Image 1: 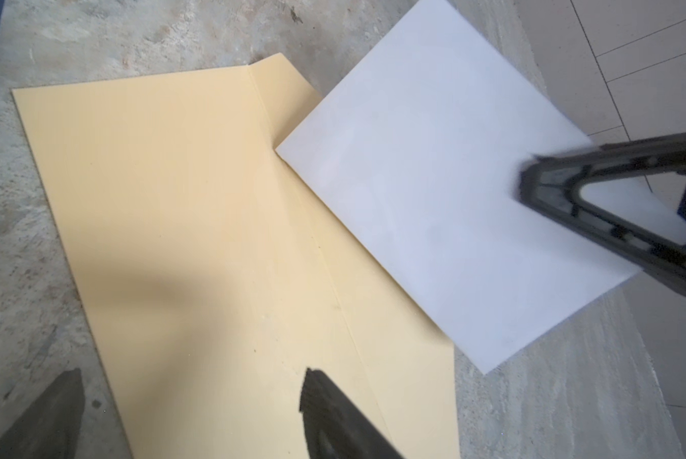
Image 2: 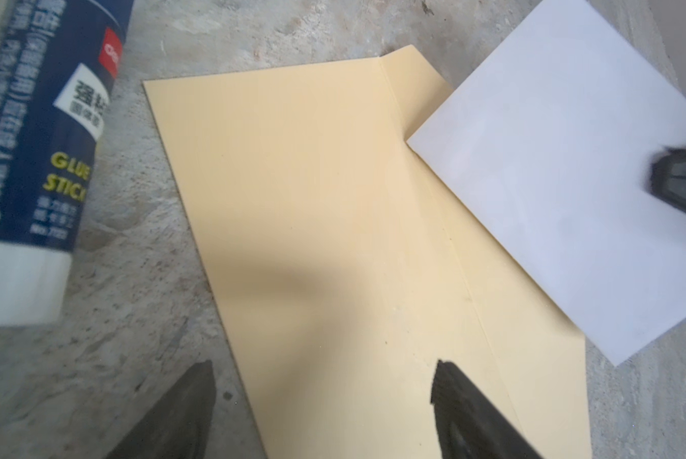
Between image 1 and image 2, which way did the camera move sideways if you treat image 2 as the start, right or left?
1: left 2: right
2

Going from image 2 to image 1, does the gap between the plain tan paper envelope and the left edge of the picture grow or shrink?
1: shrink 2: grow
1

